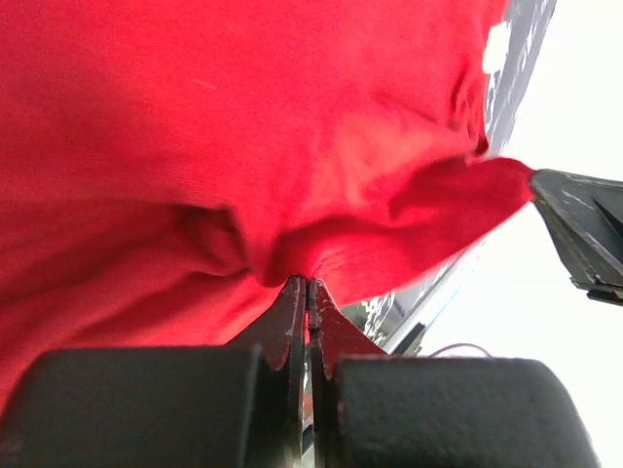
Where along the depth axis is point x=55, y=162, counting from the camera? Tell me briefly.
Its depth is about 3.2 inches.

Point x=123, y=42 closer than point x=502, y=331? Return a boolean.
True

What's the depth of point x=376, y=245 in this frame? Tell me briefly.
It's about 7.4 inches away.

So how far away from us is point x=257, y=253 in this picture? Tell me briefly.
Its depth is about 5.3 inches.

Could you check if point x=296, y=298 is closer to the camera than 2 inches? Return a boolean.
False

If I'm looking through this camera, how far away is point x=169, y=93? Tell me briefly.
It's about 3.6 inches away.

